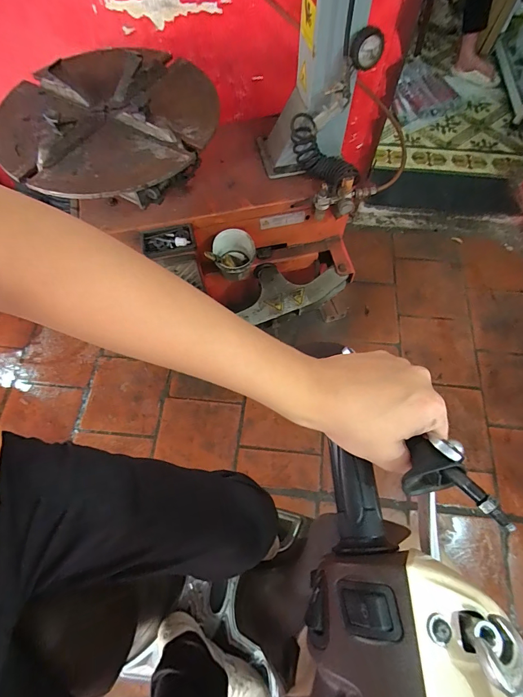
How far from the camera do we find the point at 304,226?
107.4 cm

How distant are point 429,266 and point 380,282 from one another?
0.781 ft

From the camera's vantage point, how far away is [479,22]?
1.897 metres

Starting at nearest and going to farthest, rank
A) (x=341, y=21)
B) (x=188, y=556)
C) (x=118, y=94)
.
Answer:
(x=188, y=556), (x=341, y=21), (x=118, y=94)

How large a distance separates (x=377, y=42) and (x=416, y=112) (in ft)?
4.801

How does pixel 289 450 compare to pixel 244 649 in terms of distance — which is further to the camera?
pixel 289 450

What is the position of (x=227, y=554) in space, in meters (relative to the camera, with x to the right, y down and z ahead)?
(-0.041, 0.247, 0.413)

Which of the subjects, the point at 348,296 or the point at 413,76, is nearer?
the point at 348,296

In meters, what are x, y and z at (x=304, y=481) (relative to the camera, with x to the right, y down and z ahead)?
(0.149, 0.466, 1.203)

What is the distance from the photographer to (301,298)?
1.076 meters

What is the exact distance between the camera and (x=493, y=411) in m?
1.316

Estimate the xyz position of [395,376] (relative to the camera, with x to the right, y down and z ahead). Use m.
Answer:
(0.099, 0.021, 0.255)

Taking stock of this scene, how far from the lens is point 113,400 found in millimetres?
1340

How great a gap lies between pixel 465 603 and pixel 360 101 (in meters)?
1.368

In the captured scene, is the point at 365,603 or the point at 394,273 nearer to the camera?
the point at 365,603

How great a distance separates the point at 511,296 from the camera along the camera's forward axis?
153.6cm

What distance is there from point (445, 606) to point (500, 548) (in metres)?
1.286

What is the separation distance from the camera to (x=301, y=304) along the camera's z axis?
42.00 inches

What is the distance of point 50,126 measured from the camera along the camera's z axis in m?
0.794

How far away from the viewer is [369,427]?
244 mm

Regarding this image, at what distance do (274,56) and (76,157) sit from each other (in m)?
0.722

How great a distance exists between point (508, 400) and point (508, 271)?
646 millimetres

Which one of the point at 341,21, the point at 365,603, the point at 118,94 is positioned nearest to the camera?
the point at 365,603
